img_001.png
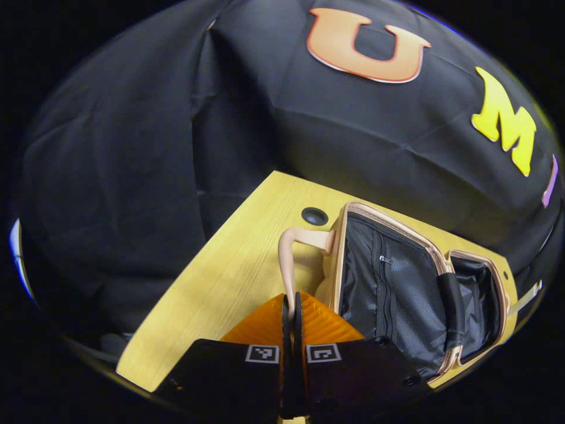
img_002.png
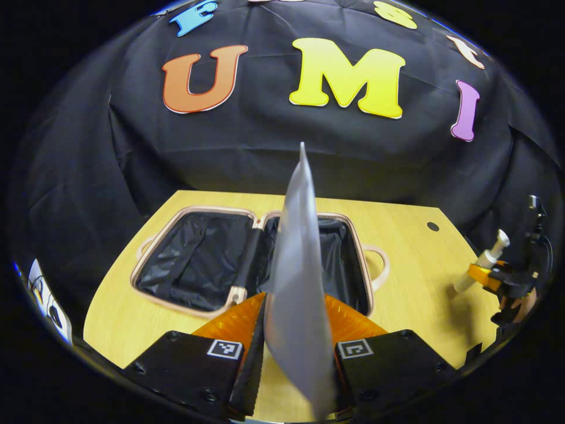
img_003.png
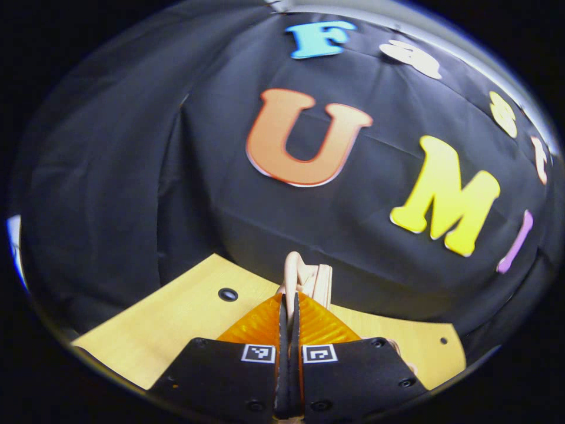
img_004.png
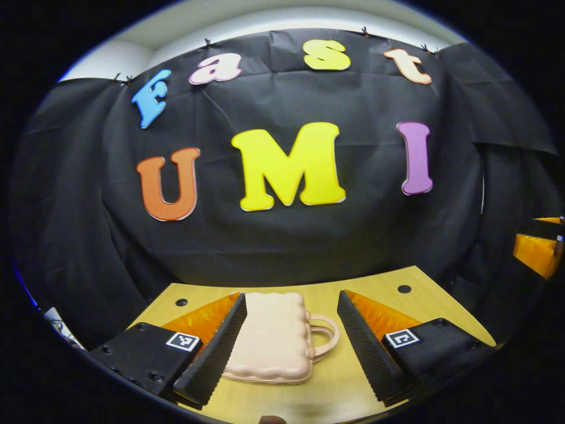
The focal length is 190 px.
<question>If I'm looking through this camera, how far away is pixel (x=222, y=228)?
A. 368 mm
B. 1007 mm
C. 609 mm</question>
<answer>C.</answer>
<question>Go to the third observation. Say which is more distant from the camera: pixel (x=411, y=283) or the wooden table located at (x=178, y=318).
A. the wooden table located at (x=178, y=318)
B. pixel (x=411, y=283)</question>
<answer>B.</answer>
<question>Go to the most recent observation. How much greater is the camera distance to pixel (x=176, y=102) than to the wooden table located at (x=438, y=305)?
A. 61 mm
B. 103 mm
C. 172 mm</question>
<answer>C.</answer>
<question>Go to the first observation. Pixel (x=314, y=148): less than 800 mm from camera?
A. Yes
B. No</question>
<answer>A.</answer>
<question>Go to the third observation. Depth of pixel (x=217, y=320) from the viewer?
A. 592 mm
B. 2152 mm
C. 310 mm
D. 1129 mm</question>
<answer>C.</answer>
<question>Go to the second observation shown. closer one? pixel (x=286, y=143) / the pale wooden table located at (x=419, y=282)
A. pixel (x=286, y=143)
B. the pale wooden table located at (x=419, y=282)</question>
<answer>B.</answer>
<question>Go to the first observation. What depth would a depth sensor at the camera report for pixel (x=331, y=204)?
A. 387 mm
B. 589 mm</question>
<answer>A.</answer>
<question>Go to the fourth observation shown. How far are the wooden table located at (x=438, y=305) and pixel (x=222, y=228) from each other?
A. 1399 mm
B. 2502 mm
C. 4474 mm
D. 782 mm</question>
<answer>D.</answer>
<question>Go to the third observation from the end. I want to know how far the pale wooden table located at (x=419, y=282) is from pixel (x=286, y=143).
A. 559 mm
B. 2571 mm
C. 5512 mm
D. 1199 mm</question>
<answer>A.</answer>
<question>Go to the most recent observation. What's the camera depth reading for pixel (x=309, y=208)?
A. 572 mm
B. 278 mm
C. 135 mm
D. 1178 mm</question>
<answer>A.</answer>
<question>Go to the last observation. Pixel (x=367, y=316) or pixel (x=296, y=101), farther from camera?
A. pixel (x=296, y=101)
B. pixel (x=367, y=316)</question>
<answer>A.</answer>
